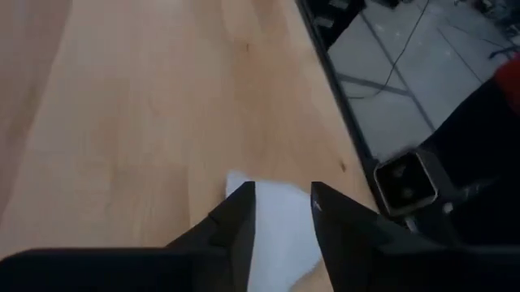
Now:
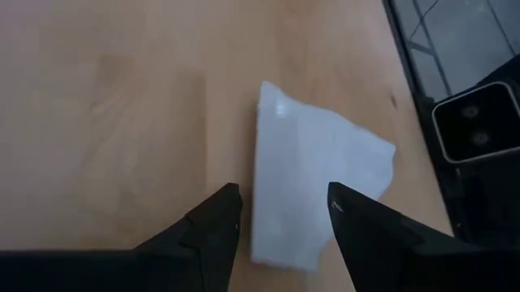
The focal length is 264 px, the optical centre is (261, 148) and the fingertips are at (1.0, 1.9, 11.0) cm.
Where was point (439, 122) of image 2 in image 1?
[380, 181]
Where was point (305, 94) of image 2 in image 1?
[266, 172]
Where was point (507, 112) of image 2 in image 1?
[420, 173]
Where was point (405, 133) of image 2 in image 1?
[355, 190]
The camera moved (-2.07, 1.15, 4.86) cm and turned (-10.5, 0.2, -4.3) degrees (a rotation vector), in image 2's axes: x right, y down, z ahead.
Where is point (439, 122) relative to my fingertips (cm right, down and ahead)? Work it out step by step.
Same point in image 1: (380, 181)
Lens distortion: small
Corrected for the turn = (380, 181) rotated by (10.5, -0.2, 4.3) degrees = (377, 141)
Parallax in x = 377 - 439 = -62 px
Pixels from centre = 377 - 261 = 116 px
Depth = (focal length * move right - pixels from centre * move ahead) / parallax = (264 * (-2.07) - 116 * 4.86) / (-62) = (-546.48 - 563.76) / (-62) = -1110.24 / (-62) = 17.9 cm
Right of the camera = (x - centre x) * depth / focal length = (439 - 261) * 17.9 / 264 = 12.1 cm
Down from the camera = (y - centre y) * depth / focal length = (122 - 148) * 17.9 / 264 = -1.8 cm
Offset = (right, down, depth) - fingertips = (12.1, -1.8, 17.9) - (1.0, 1.9, 11.0) = (11.1, -3.7, 6.9) cm
Between the fingers? no
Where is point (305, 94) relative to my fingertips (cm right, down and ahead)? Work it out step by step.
Same point in image 1: (266, 172)
Lens distortion: small
Corrected for the turn = (266, 172) rotated by (10.5, -0.2, 4.3) degrees = (265, 124)
Parallax in x = 265 - 305 = -40 px
Pixels from centre = 265 - 261 = 4 px
Depth = (focal length * move right - pixels from centre * move ahead) / parallax = (264 * (-2.07) - 4 * 4.86) / (-40) = (-546.48 - 19.44) / (-40) = -565.92 / (-40) = 14.1 cm
Right of the camera = (x - centre x) * depth / focal length = (305 - 261) * 14.1 / 264 = 2.4 cm
Down from the camera = (y - centre y) * depth / focal length = (94 - 148) * 14.1 / 264 = -2.9 cm
Offset = (right, down, depth) - fingertips = (2.4, -2.9, 14.1) - (1.0, 1.9, 11.0) = (1.4, -4.8, 3.1) cm
Between the fingers? no
